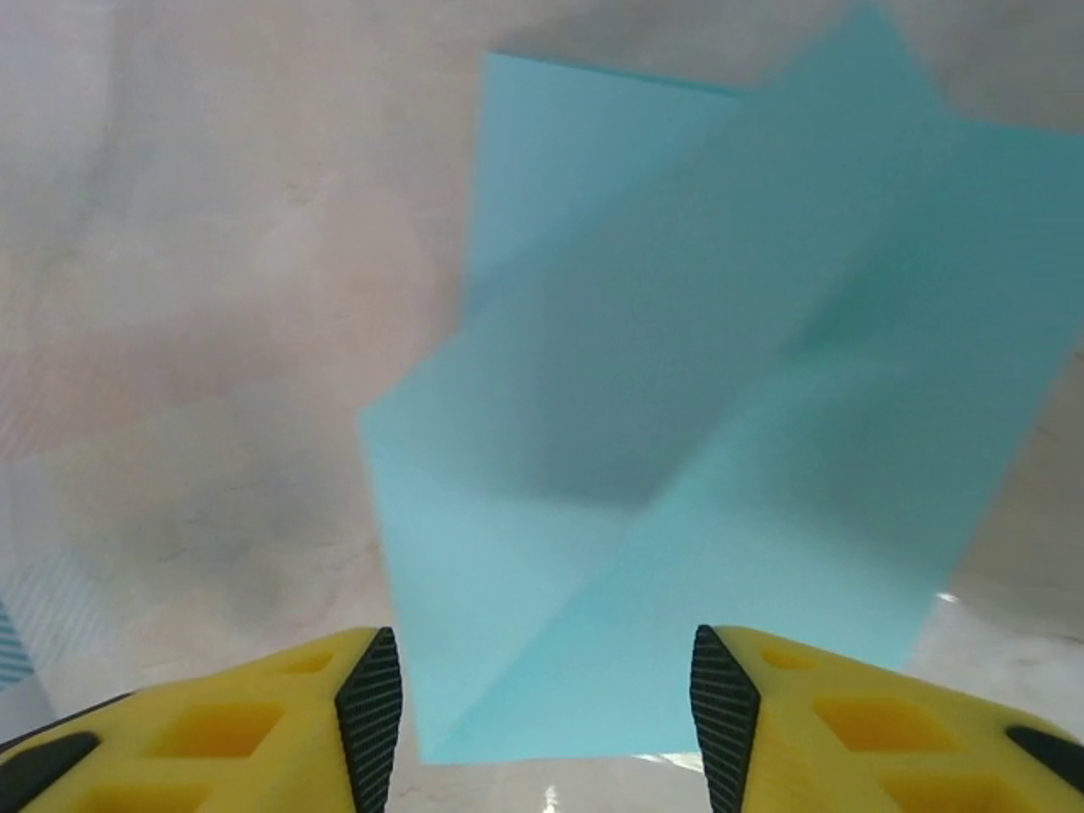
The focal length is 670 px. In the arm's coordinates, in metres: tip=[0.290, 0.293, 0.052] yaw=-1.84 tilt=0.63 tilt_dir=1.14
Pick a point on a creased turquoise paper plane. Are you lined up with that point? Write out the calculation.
Creased turquoise paper plane: at (742, 405)
Spot straight below the gripper: (670, 534)
Error right in the picture ~ 0.010 m
Error up in the picture ~ 0.028 m
Picture right, in the arm's axes = (cos(yaw), sin(yaw)) = (cos(-1.84), sin(-1.84)) = (-0.266, -0.964)
Picture up, in the arm's axes = (-sin(yaw), cos(yaw)) = (0.964, -0.266)
Move = error right * picture right + error up * picture up = 0.010 * (-0.266, -0.964) + 0.028 * (0.964, -0.266) = (0.024, -0.017) m
Target = tip + move = (0.290, 0.293) + (0.024, -0.017) = (0.314, 0.276) m
Distance to move = sqrt(0.024**2 + (-0.017)**2) = 0.029 m
Lined up (within 0.02 m)? 0.029 >= 0.02, so no
